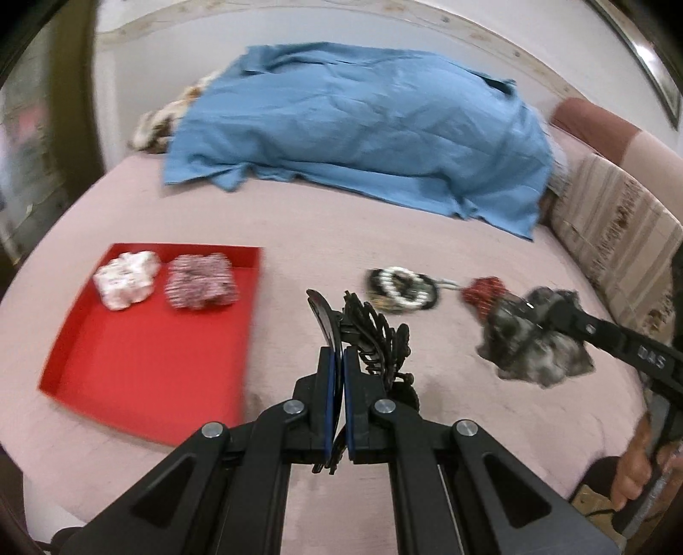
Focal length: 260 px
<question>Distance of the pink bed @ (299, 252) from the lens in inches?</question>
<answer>14.6</answer>
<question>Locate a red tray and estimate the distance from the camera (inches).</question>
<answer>(145, 367), 8.0 inches</answer>
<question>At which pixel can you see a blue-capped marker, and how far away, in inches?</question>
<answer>No blue-capped marker visible.</answer>
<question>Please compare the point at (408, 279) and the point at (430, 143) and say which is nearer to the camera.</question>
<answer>point at (408, 279)</answer>
